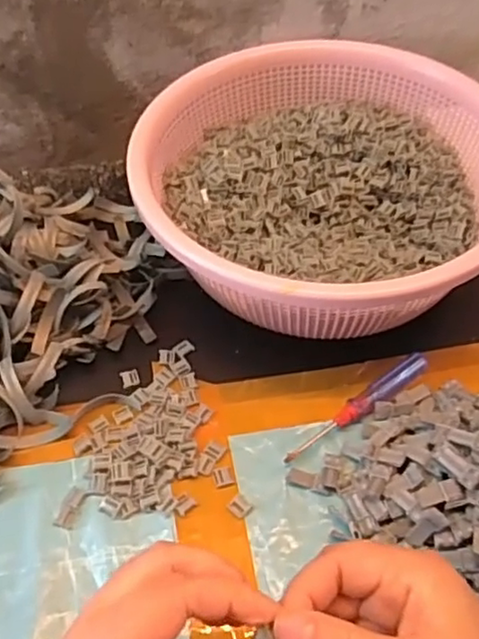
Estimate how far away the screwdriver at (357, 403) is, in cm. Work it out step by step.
Opposite edges: (285, 463), (425, 357)
True size across the view ≈ 11.7 cm
Apparent size = sqrt((425 - 285)^2 + (463 - 357)^2) = 176 px
Focal length ≈ 640 px
Distance = focal length * true size / apparent size = 640 * 11.7 / 176 = 42.5 cm
